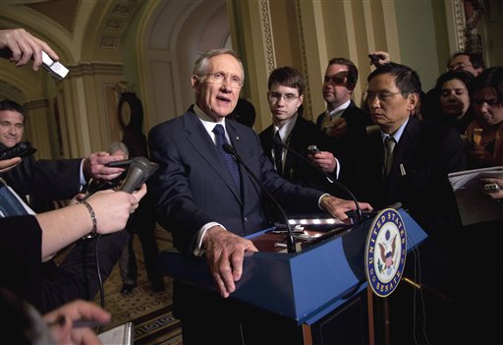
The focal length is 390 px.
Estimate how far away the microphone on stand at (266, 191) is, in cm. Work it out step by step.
Endpoints: (229, 145), (296, 251)
Actual size ~ 28.4 cm
Size in pixels = sqrt((296 - 229)**2 + (251 - 145)**2) = 125 px
Depth = focal length * actual size / size in pixels = 390 * 28.4 / 125 = 88.6 cm
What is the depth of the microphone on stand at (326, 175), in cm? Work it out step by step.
Endpoints: (273, 137), (361, 217)
Actual size ~ 33.4 cm
Size in pixels = sqrt((361 - 273)**2 + (217 - 137)**2) = 119 px
Depth = focal length * actual size / size in pixels = 390 * 33.4 / 119 = 109.5 cm
